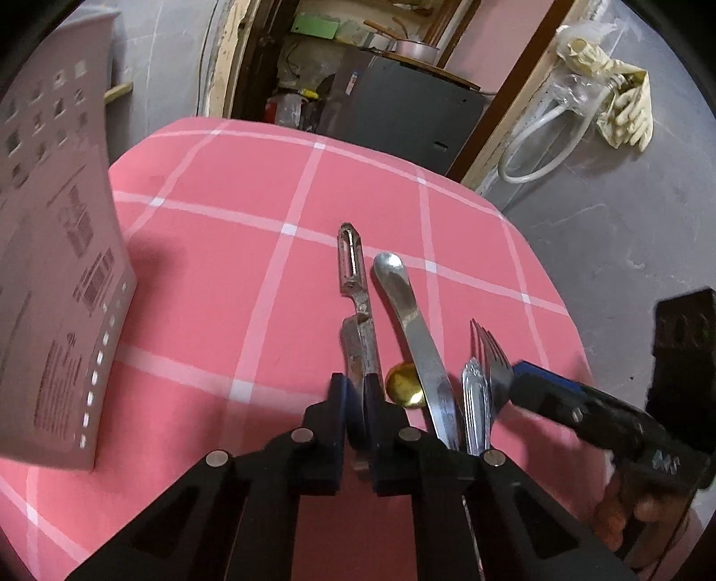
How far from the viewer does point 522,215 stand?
0.65 m

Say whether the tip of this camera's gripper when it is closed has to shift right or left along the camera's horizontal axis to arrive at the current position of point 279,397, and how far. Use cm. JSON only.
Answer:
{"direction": "left", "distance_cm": 3.2}

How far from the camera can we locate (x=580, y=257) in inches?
18.64

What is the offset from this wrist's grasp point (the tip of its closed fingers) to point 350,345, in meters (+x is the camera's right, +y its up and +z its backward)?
(-0.002, 0.018, -0.006)

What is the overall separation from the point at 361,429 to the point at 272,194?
6.30 inches

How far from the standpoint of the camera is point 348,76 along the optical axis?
78.8cm

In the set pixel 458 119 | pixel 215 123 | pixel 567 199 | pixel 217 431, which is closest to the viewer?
pixel 217 431

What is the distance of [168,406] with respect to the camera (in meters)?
0.09

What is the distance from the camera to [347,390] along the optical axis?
113mm

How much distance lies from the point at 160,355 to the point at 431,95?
107.4cm

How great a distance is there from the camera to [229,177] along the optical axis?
172mm

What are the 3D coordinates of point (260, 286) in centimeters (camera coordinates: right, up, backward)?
(-4.9, 1.3, -14.1)

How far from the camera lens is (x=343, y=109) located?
829 millimetres

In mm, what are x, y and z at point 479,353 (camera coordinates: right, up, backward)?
(80, -27, -161)

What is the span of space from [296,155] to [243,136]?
0.06m

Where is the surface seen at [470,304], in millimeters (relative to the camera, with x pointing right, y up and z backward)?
(83, 5, -183)

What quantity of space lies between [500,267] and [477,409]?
0.493 ft

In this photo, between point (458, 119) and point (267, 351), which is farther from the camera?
point (458, 119)

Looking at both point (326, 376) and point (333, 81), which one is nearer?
point (326, 376)

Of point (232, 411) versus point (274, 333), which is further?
point (274, 333)

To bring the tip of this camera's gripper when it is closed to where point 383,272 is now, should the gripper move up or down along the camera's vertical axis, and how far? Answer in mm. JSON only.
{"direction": "up", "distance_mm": 58}

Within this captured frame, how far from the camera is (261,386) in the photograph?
11.4 cm

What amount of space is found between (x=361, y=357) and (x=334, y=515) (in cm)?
7.5

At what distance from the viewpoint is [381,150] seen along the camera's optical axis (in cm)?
92.9

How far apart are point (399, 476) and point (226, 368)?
0.09 metres

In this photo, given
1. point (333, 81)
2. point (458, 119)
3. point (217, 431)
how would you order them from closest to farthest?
point (217, 431) < point (458, 119) < point (333, 81)

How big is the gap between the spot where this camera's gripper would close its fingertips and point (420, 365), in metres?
0.04
